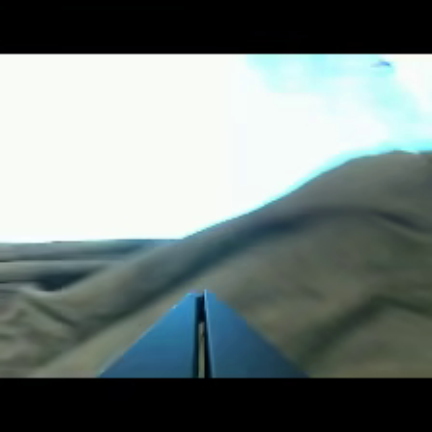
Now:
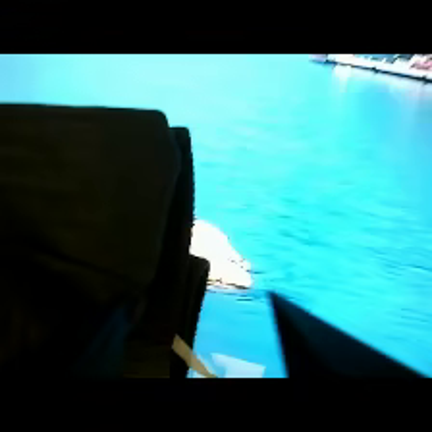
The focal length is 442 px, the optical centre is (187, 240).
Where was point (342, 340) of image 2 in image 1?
on the gripper
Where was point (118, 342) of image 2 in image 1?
on the gripper
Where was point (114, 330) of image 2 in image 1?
on the gripper
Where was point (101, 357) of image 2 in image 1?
on the gripper
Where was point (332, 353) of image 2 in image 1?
on the gripper
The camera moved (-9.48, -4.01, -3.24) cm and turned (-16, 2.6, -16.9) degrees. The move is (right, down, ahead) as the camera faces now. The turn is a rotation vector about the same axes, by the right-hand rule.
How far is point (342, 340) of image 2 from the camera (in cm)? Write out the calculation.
Match in image 1: it moves with the camera, so can't triangulate
Depth by eye ~ 14.6 cm
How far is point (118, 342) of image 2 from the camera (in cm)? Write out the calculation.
Match in image 1: it moves with the camera, so can't triangulate
Depth by eye ~ 17.3 cm
